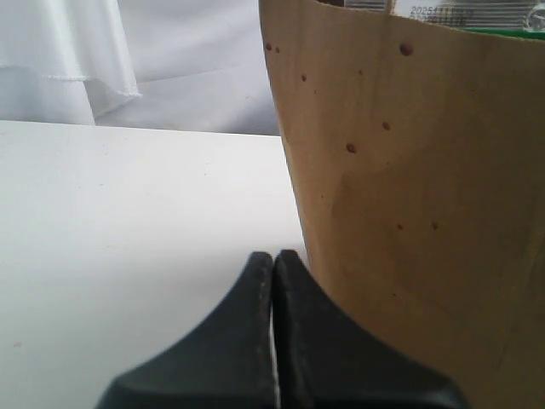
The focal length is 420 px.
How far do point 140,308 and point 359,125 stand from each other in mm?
270

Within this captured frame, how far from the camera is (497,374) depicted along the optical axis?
15.2cm

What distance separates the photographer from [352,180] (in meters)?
0.17

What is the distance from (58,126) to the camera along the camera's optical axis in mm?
650

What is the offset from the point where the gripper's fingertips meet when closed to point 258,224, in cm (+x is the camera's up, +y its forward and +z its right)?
(-1.0, 32.9, -1.5)

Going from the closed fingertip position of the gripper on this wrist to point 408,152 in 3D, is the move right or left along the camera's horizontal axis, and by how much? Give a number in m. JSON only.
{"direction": "right", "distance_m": 0.044}

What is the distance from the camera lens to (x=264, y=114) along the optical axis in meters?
0.72

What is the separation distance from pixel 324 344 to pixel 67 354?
306 millimetres

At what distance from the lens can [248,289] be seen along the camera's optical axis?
0.09m

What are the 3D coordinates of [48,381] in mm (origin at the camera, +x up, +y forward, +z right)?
(-136, 295, -155)

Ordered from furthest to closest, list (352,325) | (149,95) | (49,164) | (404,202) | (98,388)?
1. (149,95)
2. (49,164)
3. (98,388)
4. (404,202)
5. (352,325)

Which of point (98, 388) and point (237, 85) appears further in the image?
point (237, 85)

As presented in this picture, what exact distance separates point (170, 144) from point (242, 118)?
0.16 m

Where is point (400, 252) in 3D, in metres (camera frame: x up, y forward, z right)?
(-0.026, 0.166, 0.051)

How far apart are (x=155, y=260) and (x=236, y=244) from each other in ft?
0.26

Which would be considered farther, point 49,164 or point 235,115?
point 235,115

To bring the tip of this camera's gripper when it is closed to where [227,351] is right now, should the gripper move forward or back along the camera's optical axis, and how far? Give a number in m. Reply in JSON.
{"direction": "back", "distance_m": 0.053}

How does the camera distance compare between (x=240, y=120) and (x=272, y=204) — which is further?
(x=240, y=120)

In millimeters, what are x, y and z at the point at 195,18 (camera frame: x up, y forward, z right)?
(254, 640, -114)

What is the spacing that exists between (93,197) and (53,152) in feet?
0.46

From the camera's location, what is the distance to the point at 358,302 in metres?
0.21

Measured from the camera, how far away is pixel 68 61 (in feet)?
2.08

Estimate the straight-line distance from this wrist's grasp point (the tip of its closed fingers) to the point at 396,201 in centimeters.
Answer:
6.3

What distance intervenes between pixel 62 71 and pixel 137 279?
0.41 meters

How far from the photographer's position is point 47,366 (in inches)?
11.97

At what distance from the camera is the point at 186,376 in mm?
57

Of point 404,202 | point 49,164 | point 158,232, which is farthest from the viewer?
point 49,164
